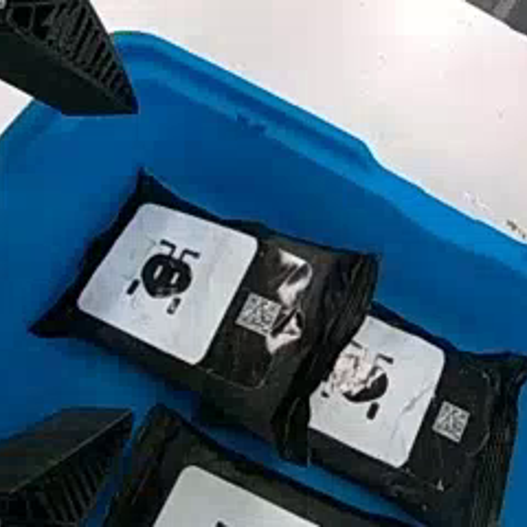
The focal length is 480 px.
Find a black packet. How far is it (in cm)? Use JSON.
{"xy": [227, 301], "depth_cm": 19.6}
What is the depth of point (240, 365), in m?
0.189
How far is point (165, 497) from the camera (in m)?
0.191
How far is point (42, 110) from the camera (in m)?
0.176
